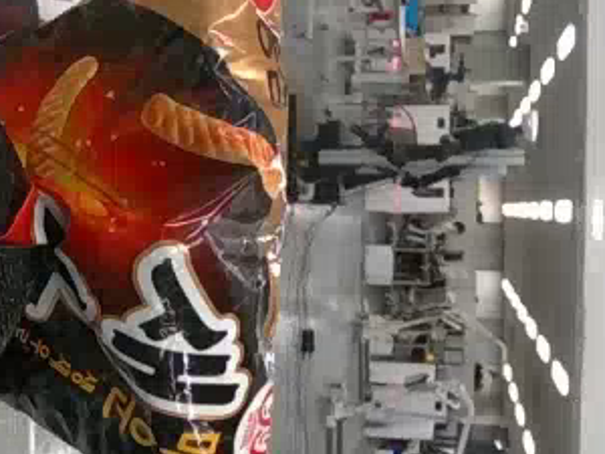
<question>Please tell me the depth of the crumpled bag at (156,160) as seen from the camera. Give it in mm. A rough figure will do. Don't use digits.</question>
<answer>one hundred eighty-seven millimetres</answer>
<question>Of point (119,33) and point (599,114), which is a longer way from the camera?</question>
<answer>point (599,114)</answer>
<question>What's the z-distance of point (509,7) from the camera, in mm? A rough figure will do. Don't use digits.</question>
<answer>six thousand three hundred forty-five millimetres</answer>
<question>Estimate the true distance between the crumpled bag at (156,160) and point (599,114). Give it in mm. A rough figure will do. Don't use digits.</question>
<answer>two hundred three millimetres</answer>
